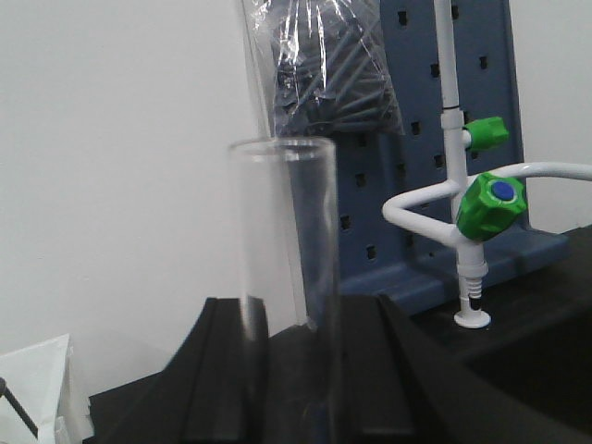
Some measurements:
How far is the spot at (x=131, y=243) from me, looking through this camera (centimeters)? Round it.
About 59 centimetres.
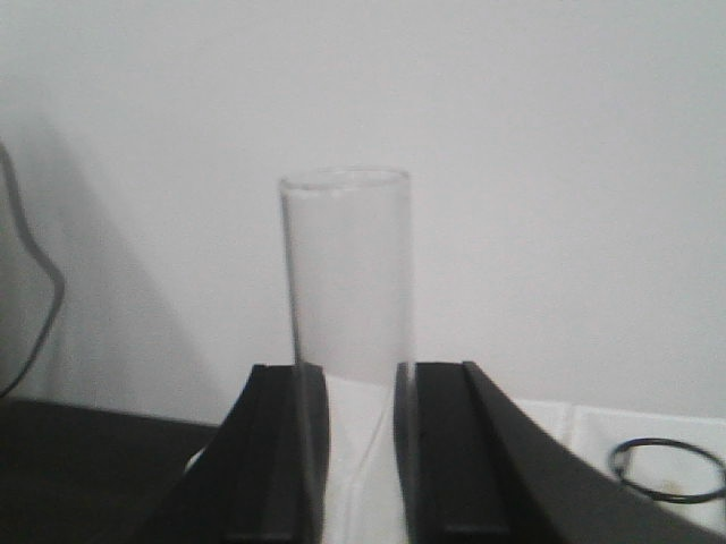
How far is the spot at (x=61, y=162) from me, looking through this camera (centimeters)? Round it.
About 86 centimetres.
